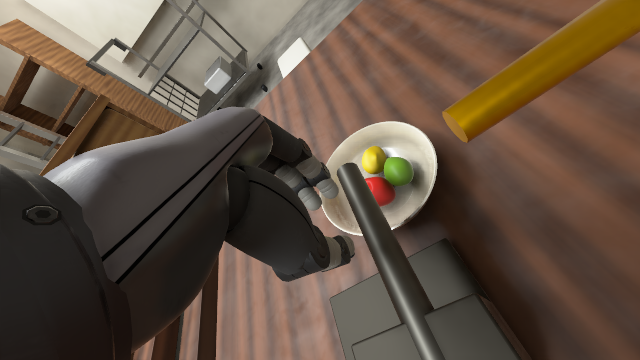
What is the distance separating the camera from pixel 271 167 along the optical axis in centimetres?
16.6

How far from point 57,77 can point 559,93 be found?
197.78 inches

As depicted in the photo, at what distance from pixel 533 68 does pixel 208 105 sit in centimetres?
332.3

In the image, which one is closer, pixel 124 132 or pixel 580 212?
pixel 580 212

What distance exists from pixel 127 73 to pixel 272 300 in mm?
4408

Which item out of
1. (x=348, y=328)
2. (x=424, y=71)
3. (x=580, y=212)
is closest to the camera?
(x=580, y=212)

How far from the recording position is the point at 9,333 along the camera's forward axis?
26 millimetres

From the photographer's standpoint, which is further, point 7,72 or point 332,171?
point 7,72

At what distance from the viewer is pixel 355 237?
308 millimetres

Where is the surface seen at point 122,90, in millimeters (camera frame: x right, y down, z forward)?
(-2746, -1245, 3246)

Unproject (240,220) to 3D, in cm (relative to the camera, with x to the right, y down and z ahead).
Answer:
(-2.5, 1.3, 7.5)

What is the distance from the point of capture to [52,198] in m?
0.041

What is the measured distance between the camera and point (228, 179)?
74 millimetres

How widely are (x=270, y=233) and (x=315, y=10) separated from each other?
3.625m

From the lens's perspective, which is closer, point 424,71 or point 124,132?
point 424,71

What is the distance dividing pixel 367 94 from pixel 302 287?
33.2 centimetres

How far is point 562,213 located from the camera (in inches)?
7.81

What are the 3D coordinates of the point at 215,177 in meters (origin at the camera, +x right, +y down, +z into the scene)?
(-0.029, -0.001, 0.066)

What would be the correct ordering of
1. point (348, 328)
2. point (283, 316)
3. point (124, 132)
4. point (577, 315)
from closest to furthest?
1. point (577, 315)
2. point (348, 328)
3. point (283, 316)
4. point (124, 132)

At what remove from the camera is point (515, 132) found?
9.69 inches

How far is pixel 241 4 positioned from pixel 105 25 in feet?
5.436

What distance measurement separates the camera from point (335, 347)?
26.4 centimetres

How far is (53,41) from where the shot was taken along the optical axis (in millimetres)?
2840
